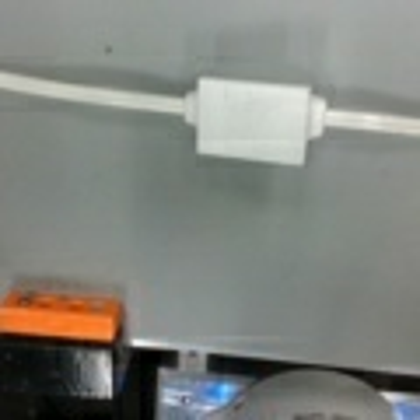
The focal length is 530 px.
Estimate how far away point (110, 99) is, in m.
0.222
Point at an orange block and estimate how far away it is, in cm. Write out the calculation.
Position in the image: (33, 313)
Opposite edges: (58, 338), (62, 296)
Size in pixels = √((62 − 58)² + (338 − 296)²) = 42 px
Real size ≈ 2.0 cm
Depth = focal length × real size ÷ size in pixels = 530 × 2.0 ÷ 42 = 25.2 cm
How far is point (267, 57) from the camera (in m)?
0.220
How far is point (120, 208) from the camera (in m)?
0.252
